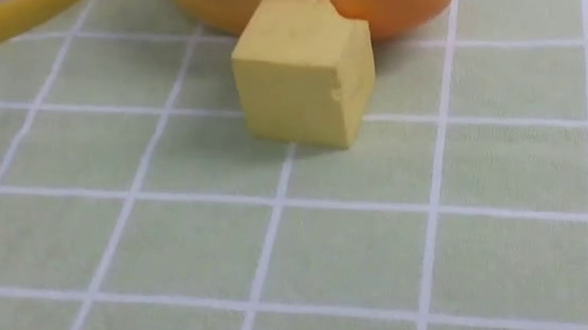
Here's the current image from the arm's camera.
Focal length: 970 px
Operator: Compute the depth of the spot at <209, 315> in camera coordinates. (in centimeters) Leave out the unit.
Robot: 27.4
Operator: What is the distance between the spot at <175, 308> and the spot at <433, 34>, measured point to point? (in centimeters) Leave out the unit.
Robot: 13.9
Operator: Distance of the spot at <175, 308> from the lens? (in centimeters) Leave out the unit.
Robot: 27.7
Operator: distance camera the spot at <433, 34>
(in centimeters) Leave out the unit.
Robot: 34.6
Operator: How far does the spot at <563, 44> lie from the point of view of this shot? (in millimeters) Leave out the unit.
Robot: 333
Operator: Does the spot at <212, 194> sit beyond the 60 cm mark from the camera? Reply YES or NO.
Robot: NO
